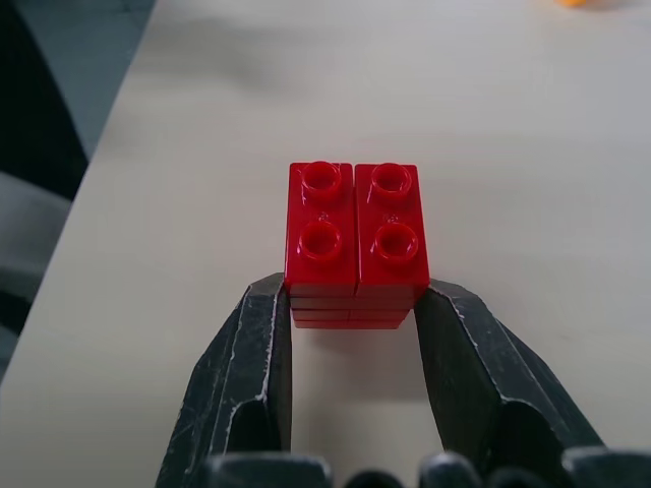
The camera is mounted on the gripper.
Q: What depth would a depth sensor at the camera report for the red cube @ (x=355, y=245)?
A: The depth is 88 mm.
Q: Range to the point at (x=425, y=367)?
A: 89 mm or so.
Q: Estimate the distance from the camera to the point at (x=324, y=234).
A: About 87 mm.
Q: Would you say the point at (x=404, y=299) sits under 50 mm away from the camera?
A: No.
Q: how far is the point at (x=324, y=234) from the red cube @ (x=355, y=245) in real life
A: It's about 7 mm.
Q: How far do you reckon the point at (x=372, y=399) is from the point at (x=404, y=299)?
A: Roughly 26 mm.
